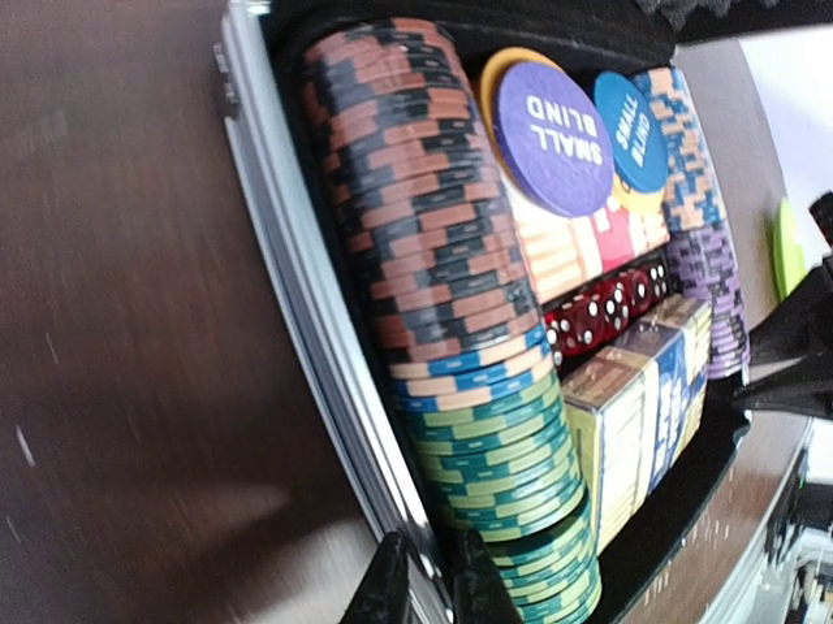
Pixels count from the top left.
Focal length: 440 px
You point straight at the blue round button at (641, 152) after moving 74 millimeters right and 87 millimeters up.
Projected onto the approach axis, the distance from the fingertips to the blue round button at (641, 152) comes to 85 millimeters.
